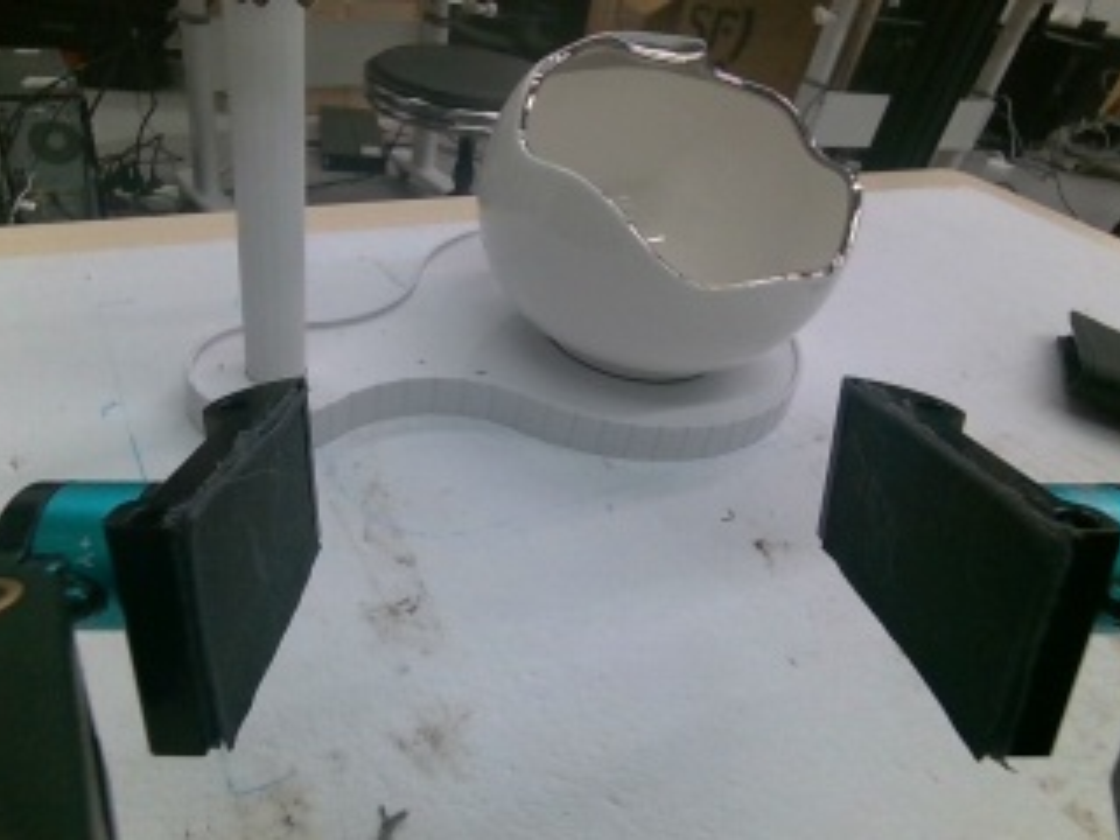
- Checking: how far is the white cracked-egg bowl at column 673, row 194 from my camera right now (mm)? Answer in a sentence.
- From the lens, the white cracked-egg bowl at column 673, row 194 is about 331 mm away.
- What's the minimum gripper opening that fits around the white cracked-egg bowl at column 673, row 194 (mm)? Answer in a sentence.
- Edge to edge, the white cracked-egg bowl at column 673, row 194 spans 125 mm.
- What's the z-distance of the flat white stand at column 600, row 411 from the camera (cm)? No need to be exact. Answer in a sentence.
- In this image, the depth of the flat white stand at column 600, row 411 is roughly 27 cm.
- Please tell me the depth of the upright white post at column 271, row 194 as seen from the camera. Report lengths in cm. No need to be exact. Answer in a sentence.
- The upright white post at column 271, row 194 is at a depth of 22 cm.
